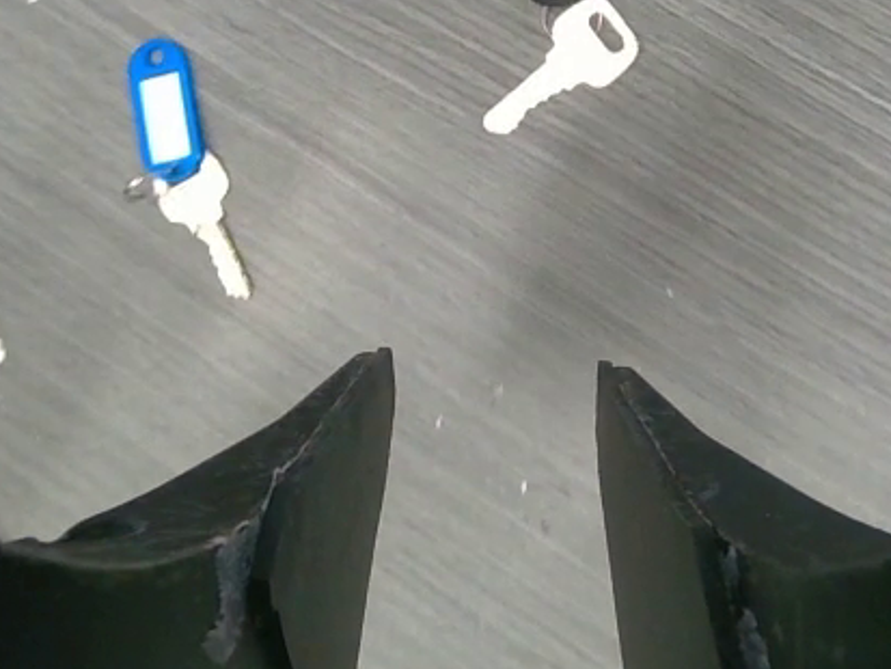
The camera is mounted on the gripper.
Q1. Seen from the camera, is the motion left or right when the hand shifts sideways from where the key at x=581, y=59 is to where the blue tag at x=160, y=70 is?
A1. Left.

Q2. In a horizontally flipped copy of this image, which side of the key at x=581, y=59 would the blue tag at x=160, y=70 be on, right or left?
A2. Right.

